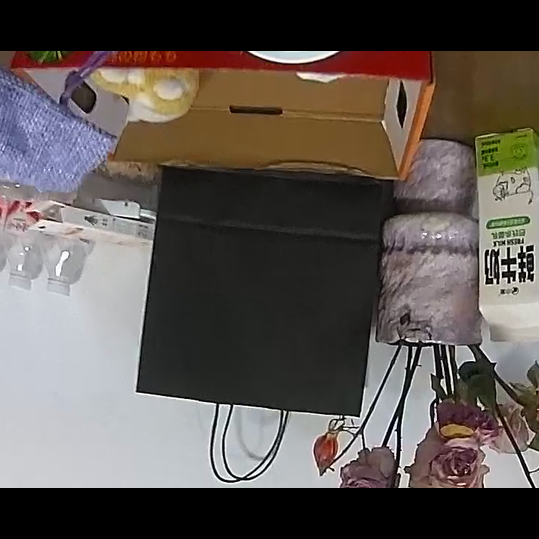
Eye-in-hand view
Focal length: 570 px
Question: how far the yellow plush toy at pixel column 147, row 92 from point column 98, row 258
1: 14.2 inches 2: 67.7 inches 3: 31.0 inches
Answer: 1

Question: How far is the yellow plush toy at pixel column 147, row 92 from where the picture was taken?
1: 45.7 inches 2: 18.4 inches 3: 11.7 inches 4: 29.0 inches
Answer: 2

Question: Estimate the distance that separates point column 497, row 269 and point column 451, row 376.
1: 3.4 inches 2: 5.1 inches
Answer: 2

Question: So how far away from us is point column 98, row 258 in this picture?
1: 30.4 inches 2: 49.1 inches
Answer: 1

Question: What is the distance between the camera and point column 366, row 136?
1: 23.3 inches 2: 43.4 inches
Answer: 1

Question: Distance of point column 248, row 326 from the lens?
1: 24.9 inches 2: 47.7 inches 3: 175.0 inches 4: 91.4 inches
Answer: 1

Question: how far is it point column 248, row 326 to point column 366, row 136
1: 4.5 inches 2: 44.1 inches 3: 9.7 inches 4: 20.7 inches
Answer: 3

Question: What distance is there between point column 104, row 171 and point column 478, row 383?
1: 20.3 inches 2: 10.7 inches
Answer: 1

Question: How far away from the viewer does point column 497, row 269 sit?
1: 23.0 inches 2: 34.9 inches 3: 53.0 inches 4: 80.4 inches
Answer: 1

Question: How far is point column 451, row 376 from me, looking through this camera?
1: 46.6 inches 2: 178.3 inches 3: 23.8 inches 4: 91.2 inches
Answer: 3

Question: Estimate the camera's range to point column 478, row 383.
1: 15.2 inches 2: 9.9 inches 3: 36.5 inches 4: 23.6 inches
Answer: 4

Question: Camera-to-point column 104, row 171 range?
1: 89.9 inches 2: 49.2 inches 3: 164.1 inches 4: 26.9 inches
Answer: 4

